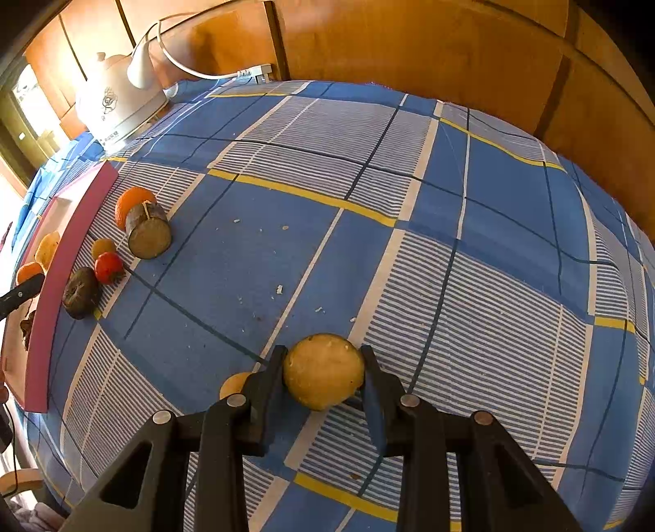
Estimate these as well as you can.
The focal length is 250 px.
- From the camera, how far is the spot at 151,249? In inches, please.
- 5.8 in
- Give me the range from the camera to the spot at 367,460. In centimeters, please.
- 9.6 cm
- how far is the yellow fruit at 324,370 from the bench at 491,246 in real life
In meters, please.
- 0.131 m
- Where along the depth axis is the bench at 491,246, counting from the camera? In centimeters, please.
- 13.6 cm
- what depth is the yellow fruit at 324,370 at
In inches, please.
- 3.8 in
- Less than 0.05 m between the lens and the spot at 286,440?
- No
